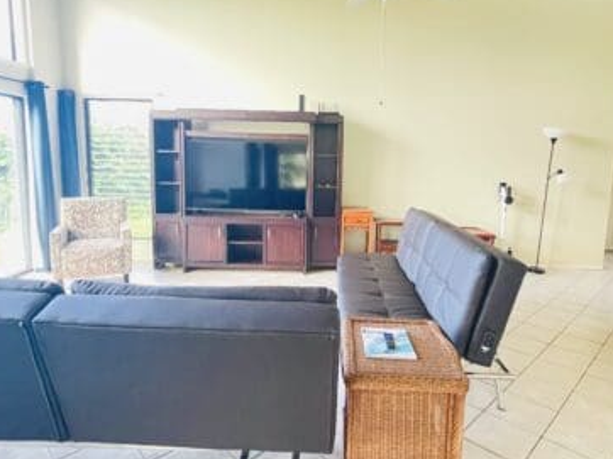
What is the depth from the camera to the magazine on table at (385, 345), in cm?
170.7
